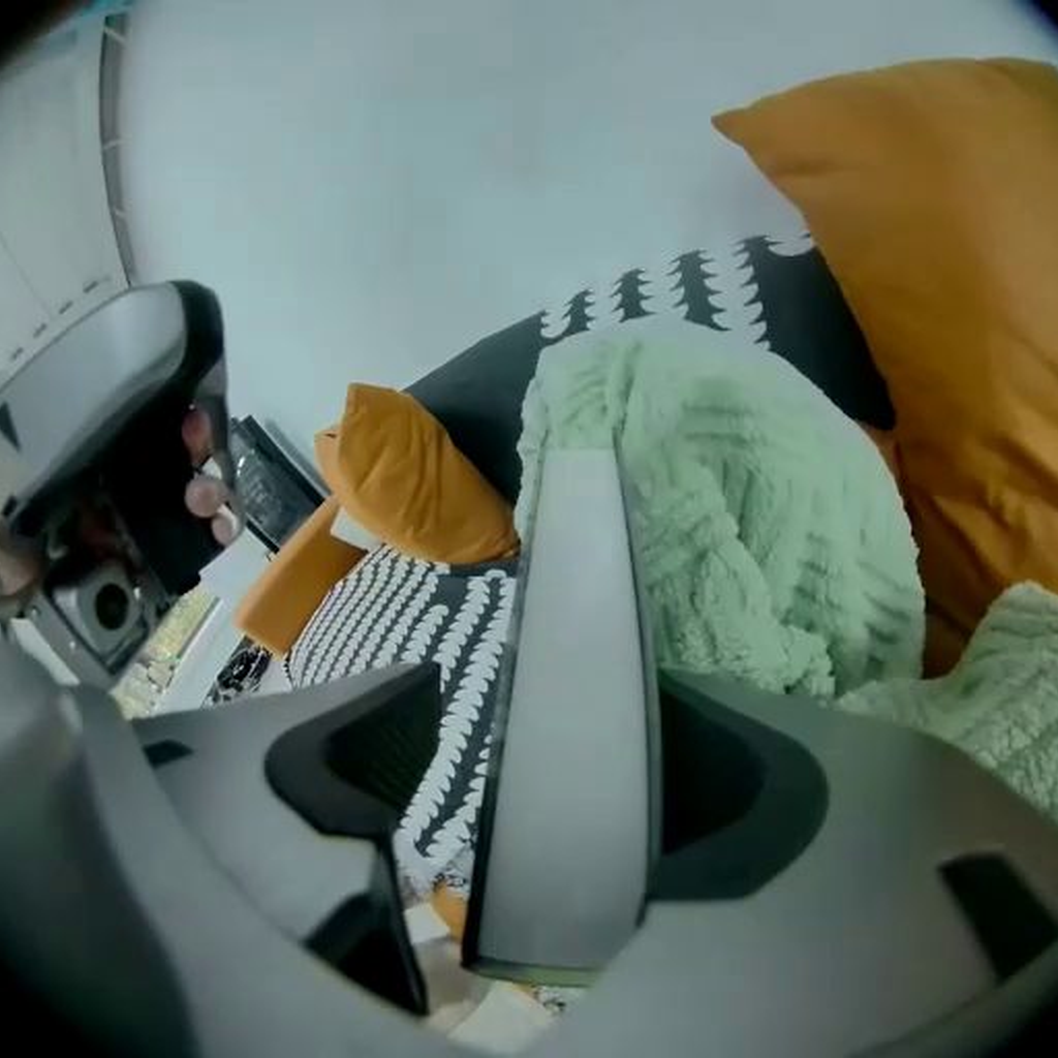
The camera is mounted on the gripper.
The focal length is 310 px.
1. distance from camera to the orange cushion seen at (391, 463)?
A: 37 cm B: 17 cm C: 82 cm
A: 37 cm
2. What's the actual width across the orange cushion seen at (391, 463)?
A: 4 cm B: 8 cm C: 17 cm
C: 17 cm
